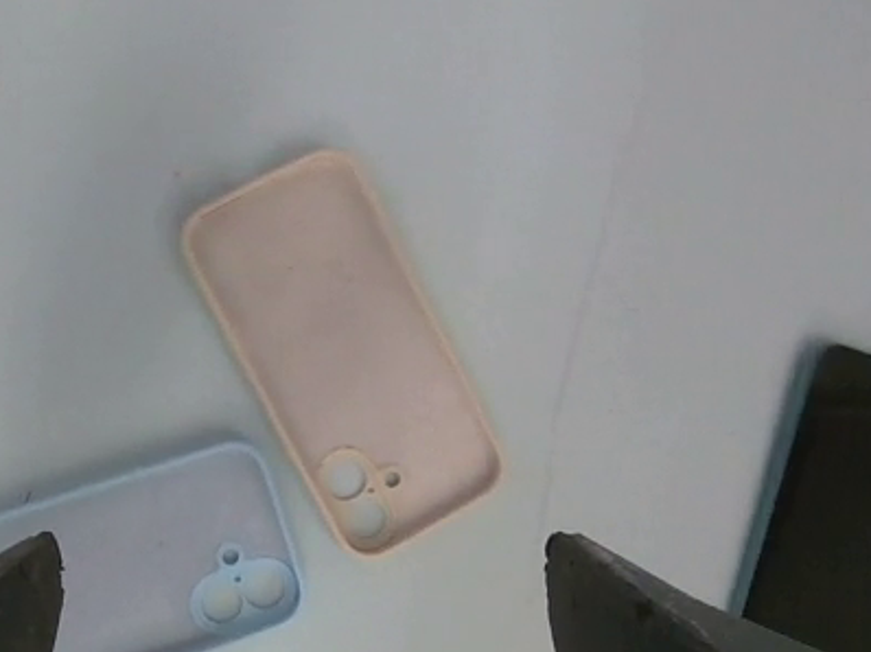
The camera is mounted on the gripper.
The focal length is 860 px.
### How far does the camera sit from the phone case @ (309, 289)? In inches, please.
approximately 13.3 inches

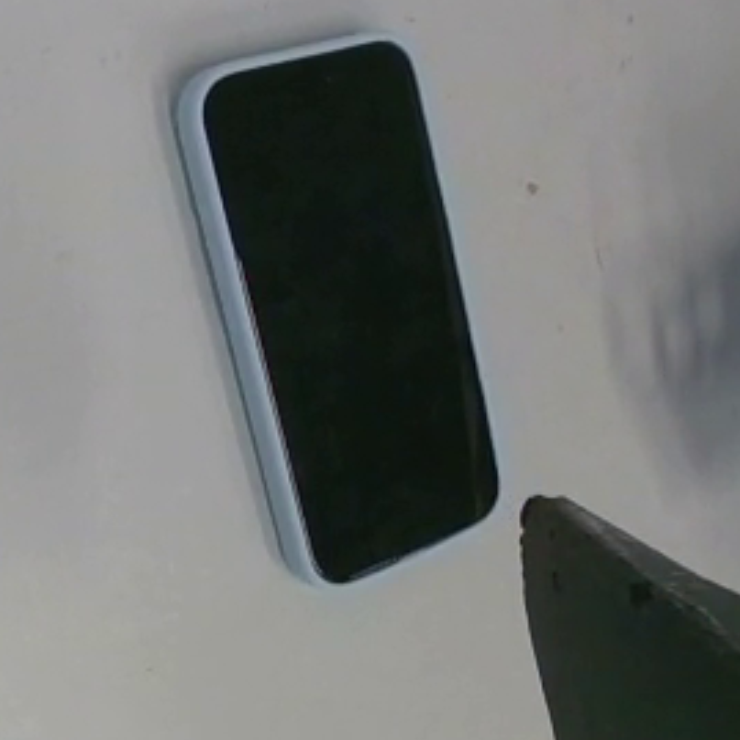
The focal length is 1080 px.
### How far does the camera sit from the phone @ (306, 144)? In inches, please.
approximately 11.5 inches

